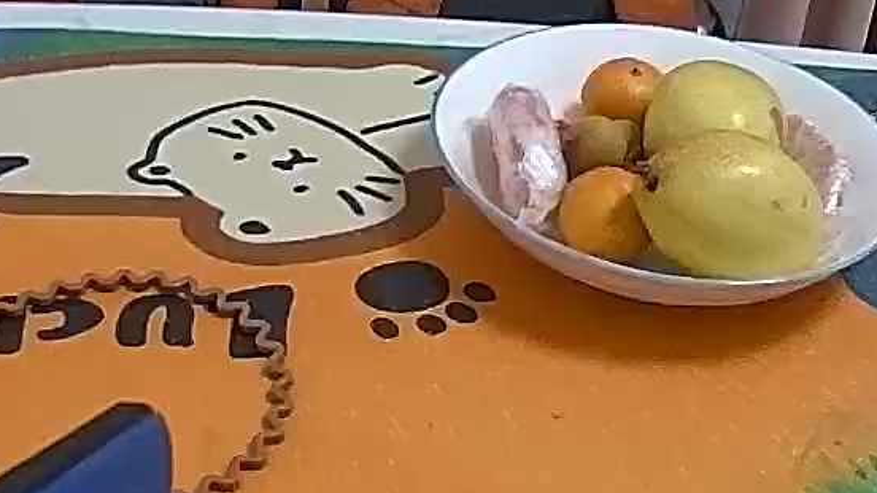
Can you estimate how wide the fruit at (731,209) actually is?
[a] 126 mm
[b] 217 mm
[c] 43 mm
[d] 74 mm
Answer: [d] 74 mm
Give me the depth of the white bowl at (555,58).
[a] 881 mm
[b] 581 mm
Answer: [b] 581 mm
